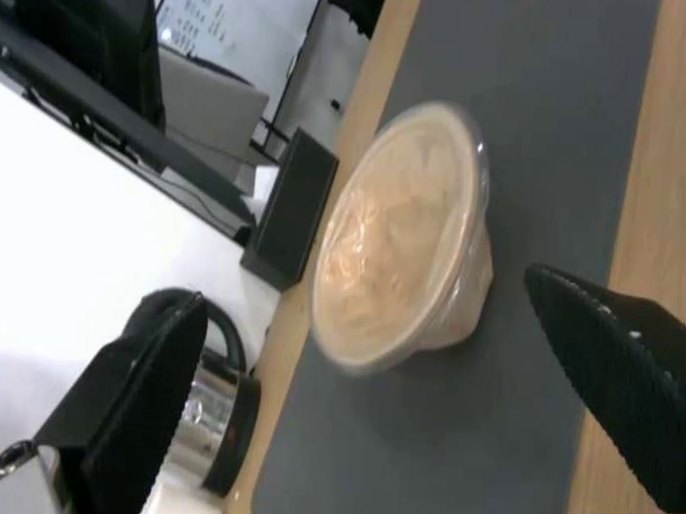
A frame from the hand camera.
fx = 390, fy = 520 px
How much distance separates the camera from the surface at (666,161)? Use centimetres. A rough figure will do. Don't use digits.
Eighteen centimetres.
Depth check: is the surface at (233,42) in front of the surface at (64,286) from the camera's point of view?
No.
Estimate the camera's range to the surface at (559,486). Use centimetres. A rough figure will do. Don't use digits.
Seventeen centimetres.
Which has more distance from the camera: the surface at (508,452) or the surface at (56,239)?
The surface at (56,239).
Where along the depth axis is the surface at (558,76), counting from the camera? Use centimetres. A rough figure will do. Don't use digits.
Twenty-seven centimetres.
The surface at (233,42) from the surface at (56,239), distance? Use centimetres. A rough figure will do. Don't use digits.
Two hundred thirty-seven centimetres.
